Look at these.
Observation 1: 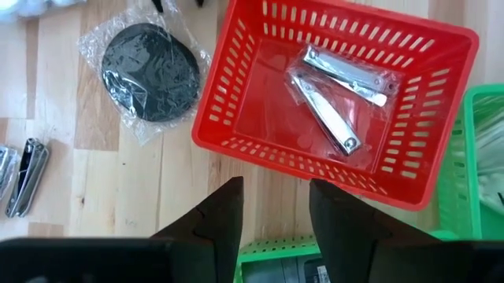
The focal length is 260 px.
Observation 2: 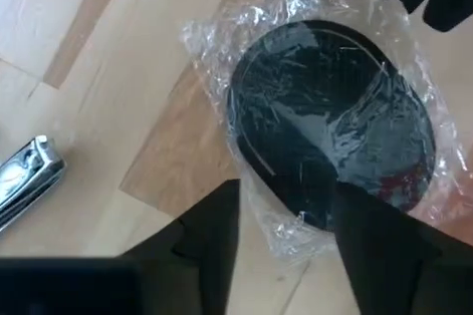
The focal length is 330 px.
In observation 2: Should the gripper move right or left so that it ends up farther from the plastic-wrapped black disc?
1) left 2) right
1
